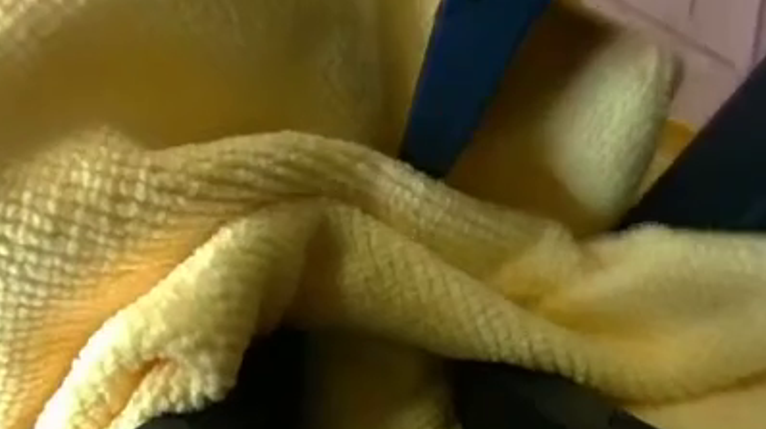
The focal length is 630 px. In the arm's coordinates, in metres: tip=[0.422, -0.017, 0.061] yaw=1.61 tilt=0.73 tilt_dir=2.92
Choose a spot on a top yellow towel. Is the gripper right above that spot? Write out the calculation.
Top yellow towel: at (366, 316)
Where the gripper would land: (382, 361)
Gap right in the picture: about -0.010 m
Gap up in the picture: about 0.002 m
Picture right, in the arm's axes = (cos(yaw), sin(yaw)) = (cos(1.61), sin(1.61)) = (-0.039, 0.999)
Picture up, in the arm's axes = (-sin(yaw), cos(yaw)) = (-0.999, -0.039)
Move = gap right * picture right + gap up * picture up = -0.010 * (-0.039, 0.999) + 0.002 * (-0.999, -0.039) = (-0.002, -0.010) m
Target = tip + move = (0.422, -0.017) + (-0.002, -0.010) = (0.420, -0.027) m
Distance to move = sqrt((-0.002)^2 + (-0.010)^2) = 0.010 m
Lined up (within 0.02 m)? 0.010 < 0.02, so yes
